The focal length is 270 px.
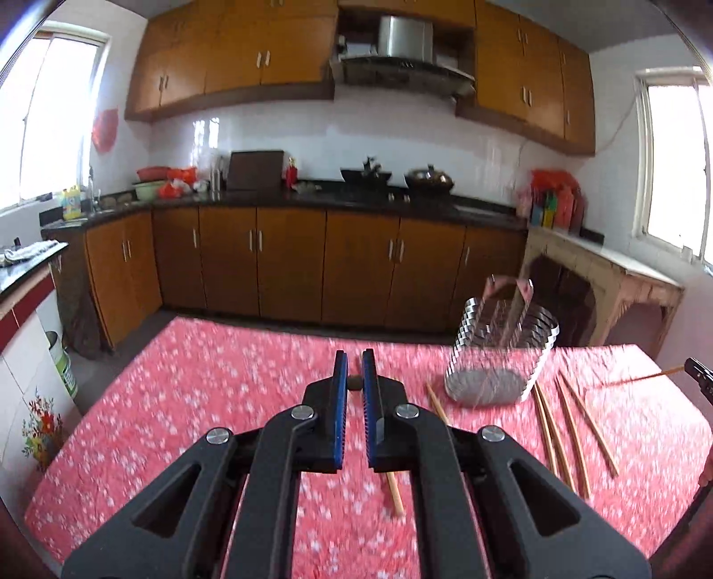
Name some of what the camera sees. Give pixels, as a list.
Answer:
- wire utensil holder [503, 356]
- bamboo chopstick [355, 381]

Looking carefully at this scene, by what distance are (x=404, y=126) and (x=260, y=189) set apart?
1.083 metres

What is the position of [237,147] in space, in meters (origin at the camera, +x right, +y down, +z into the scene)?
(-0.867, -1.042, 1.688)

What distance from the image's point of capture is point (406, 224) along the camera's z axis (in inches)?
53.74

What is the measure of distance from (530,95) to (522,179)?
0.710m

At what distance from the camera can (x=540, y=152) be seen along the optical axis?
1644 mm

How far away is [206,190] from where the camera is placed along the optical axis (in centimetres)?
171.1

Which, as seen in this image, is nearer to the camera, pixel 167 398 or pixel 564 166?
pixel 167 398

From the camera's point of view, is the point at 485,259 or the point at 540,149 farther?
the point at 540,149

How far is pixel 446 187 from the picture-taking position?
1484 mm

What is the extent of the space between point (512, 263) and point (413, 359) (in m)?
1.333

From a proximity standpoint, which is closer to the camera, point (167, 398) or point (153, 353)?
point (167, 398)

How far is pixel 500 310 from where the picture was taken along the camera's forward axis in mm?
333

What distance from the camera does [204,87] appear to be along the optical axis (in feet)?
3.902

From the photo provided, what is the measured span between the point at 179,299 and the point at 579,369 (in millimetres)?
1980

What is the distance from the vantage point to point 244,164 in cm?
167.6

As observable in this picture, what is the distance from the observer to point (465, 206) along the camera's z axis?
1850 mm

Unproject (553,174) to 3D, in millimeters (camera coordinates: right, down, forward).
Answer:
(1523, -884, 1579)
